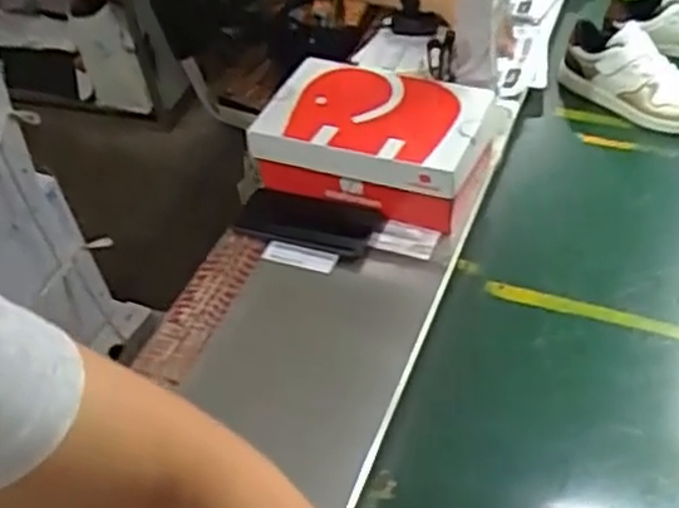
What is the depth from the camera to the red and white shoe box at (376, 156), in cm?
99.0
